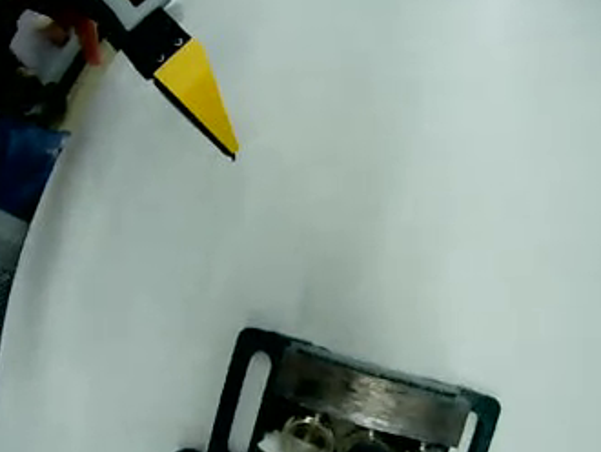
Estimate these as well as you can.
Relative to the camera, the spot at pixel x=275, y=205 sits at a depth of 209 mm.
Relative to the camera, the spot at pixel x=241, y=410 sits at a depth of 178 mm.
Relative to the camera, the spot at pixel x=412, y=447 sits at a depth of 127 mm.
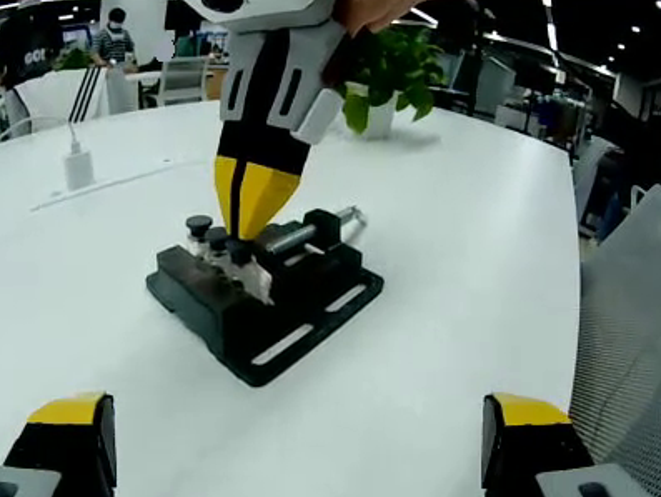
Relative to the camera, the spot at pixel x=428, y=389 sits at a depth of 209 mm.
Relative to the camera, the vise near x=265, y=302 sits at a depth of 221 mm.
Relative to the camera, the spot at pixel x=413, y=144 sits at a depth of 846 mm.
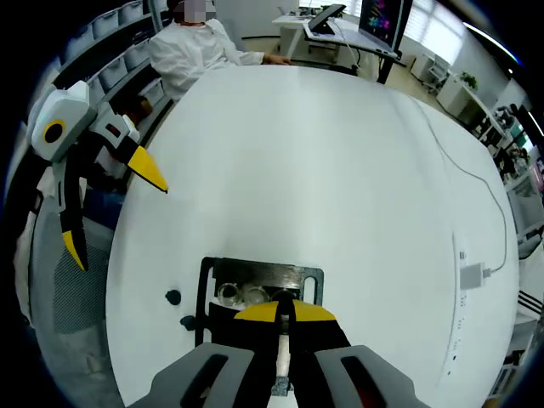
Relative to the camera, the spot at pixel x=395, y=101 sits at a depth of 335 mm.
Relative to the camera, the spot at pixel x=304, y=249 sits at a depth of 202 mm.
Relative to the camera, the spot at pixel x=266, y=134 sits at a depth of 264 mm.
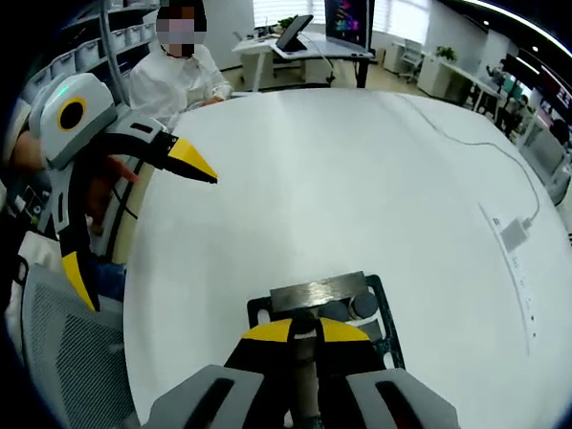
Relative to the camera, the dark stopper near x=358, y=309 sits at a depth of 121 mm.
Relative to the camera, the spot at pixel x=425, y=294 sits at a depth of 175 mm.
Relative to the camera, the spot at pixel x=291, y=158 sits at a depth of 309 mm.
